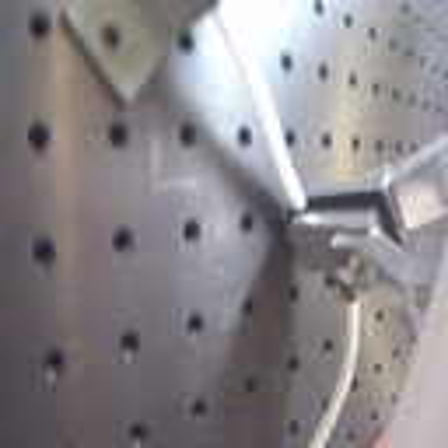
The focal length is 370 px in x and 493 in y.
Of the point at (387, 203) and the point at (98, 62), the point at (387, 203) is higher.
